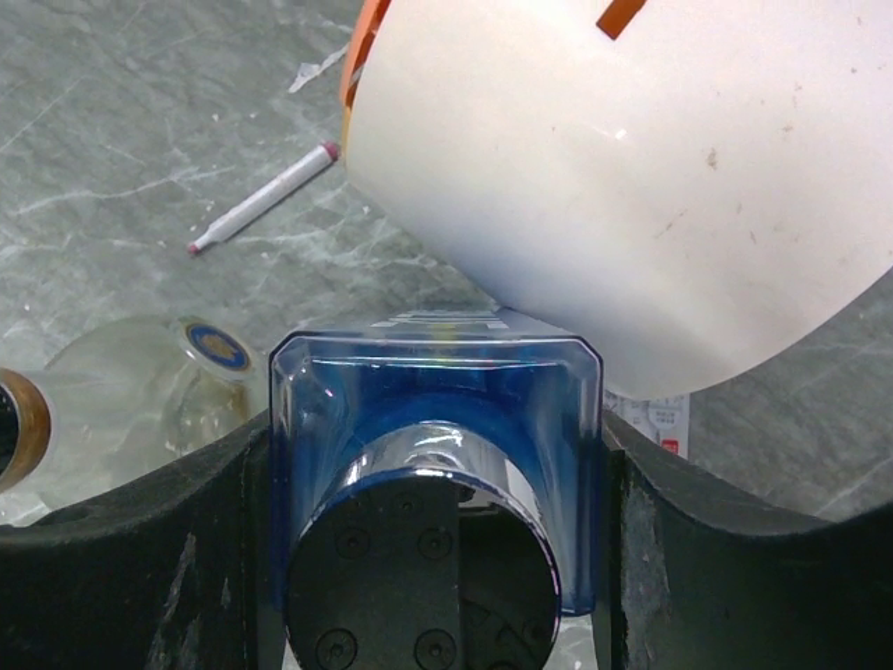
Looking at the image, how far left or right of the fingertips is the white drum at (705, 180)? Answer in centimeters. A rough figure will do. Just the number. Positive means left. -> -7
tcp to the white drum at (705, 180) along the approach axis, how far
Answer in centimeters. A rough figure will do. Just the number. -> 7
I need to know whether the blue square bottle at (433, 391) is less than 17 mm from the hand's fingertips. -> No.
